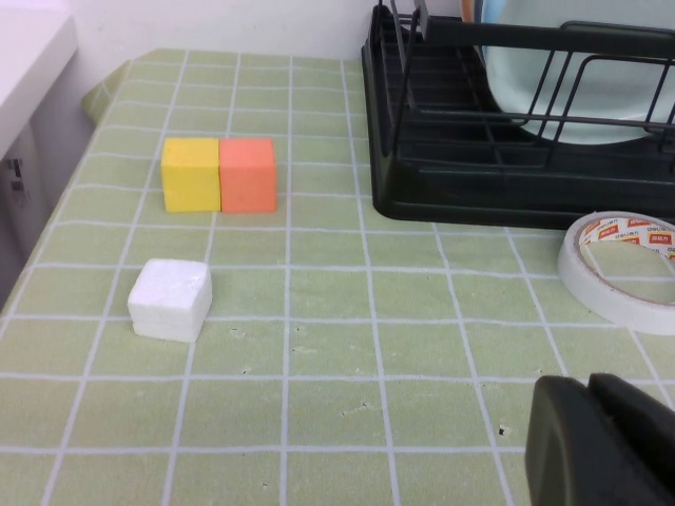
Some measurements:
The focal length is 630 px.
Tell me if the orange block seen at (248, 174) would slide into a 2 inches opening without touching the sides. Answer yes or no.

Yes

The small white block seen at (170, 298) less wide than 4 inches? Answer yes or no.

Yes

The yellow block seen at (191, 174) — depth? Roughly is fine.

16 inches

Could you check which is nearer to the camera, the orange block seen at (248, 174) or the small white block seen at (170, 298)?

The small white block

